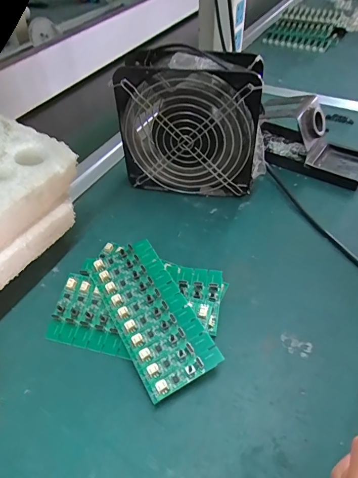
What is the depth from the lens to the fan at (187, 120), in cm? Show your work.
Edges: (186, 44), (186, 193)
Physical span across the line of sight ≈ 17.1 cm
Apparent span = 193 − 44 = 149 px
Focal length ≈ 360 px
Distance from the camera = focal length × physical span ÷ apparent span = 360 × 17.1 ÷ 149 = 41.3 cm
